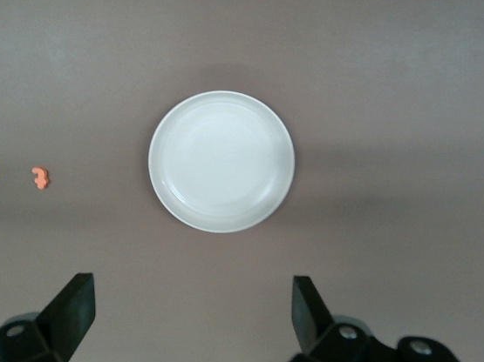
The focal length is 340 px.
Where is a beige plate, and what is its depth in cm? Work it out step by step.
Pixel: (222, 162)
Edge pixels: (148, 161), (295, 161)
Span in the image = 295 − 148 = 147 px
Actual span ≈ 20.0 cm
Depth = focal length × actual span ÷ span in the image = 340 × 20.0 ÷ 147 = 46.3 cm
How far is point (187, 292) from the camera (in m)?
0.52
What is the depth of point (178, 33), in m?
0.45
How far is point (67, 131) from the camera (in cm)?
47.5
